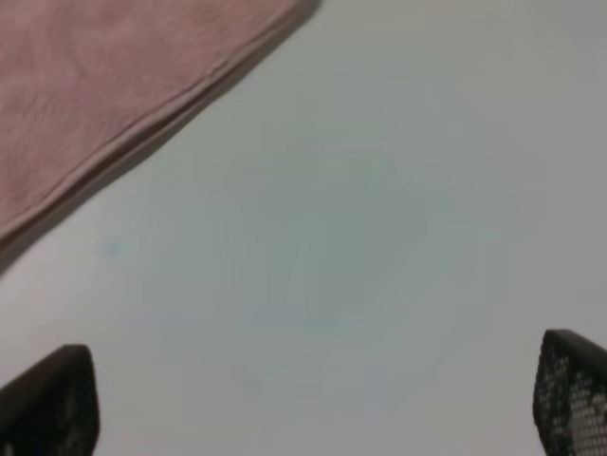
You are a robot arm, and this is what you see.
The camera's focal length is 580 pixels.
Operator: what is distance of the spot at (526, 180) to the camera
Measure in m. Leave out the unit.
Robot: 0.365
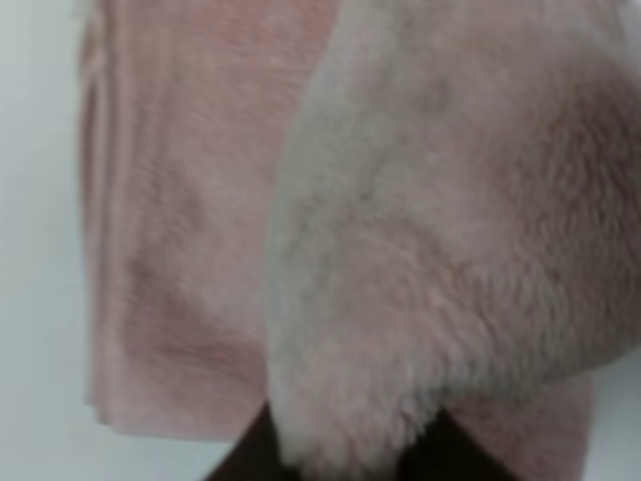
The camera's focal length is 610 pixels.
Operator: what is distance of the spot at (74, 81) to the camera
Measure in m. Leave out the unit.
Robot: 0.195
